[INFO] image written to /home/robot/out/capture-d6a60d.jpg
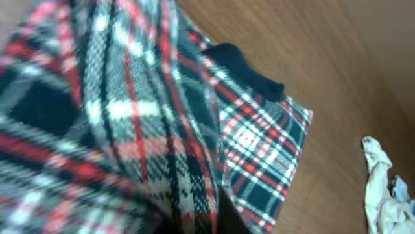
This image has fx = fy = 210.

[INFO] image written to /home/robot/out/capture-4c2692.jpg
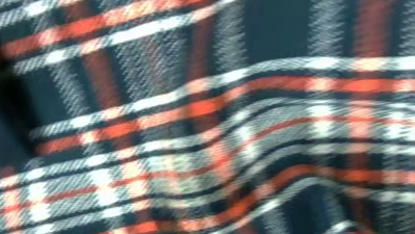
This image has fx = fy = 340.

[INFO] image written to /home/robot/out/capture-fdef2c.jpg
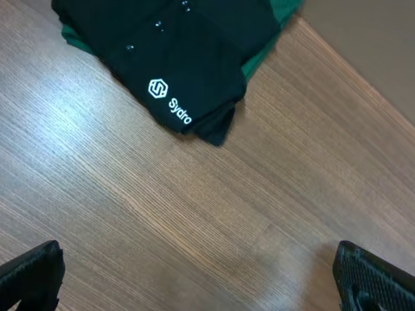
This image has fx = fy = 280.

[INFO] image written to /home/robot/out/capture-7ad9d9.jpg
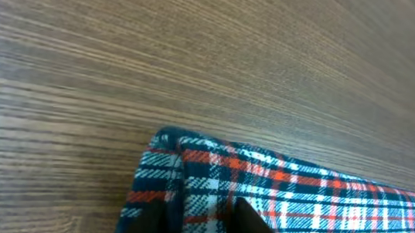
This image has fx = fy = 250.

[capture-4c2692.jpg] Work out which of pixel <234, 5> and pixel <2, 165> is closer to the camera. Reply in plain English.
I'd say pixel <234, 5>.

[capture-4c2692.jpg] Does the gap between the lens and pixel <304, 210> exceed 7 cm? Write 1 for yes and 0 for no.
1

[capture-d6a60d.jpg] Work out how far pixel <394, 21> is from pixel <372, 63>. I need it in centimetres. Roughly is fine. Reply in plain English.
It comes to 10 cm.

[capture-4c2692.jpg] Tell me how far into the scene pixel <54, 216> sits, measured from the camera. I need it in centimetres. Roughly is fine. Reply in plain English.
Close to 14 cm.

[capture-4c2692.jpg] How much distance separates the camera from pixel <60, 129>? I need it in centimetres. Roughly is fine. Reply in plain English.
Roughly 13 cm from the viewpoint.

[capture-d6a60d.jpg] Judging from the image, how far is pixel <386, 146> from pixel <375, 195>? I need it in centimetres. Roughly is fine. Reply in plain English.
12 cm or so.

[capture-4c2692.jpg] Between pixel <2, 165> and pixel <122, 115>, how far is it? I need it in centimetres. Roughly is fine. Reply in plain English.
Just about 5 cm.

